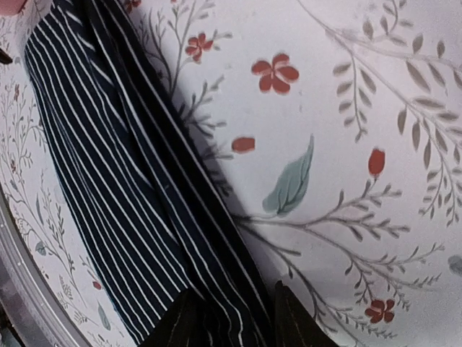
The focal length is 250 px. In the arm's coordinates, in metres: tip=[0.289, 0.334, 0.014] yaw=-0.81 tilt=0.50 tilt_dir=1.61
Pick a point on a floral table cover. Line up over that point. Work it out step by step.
Floral table cover: pixel (320, 108)
Spot straight below the gripper: (237, 295)
Offset right in the picture ≈ 0.030 m
Offset up in the picture ≈ 0.075 m
Picture right, in the arm's axes = (cos(yaw), sin(yaw)) = (cos(-0.81), sin(-0.81)) = (0.689, -0.724)
Picture up, in the arm's axes = (-sin(yaw), cos(yaw)) = (0.724, 0.689)
Move = offset right × picture right + offset up × picture up = 0.030 × (0.689, -0.724) + 0.075 × (0.724, 0.689) = (0.075, 0.030) m
Goal = tip + move = (0.289, 0.334) + (0.075, 0.030) = (0.364, 0.364) m
Distance to move = √(0.075² + 0.030²) = 0.081 m
Lined up before the move (within 0.02 m)? 0.081 ≥ 0.02, so no
